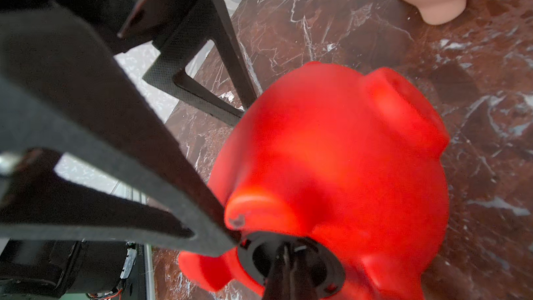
(1) How big is the sideways gap from the hand to the half-hidden black plug at x=324, y=275, and which way? Report lengths in mm. No need to be exact.
Solution: 14 to the right
(2) Please report the distance between the lens and the half-hidden black plug at x=324, y=275. Report lengths in mm. No need to be exact. Just the number.
Solution: 86
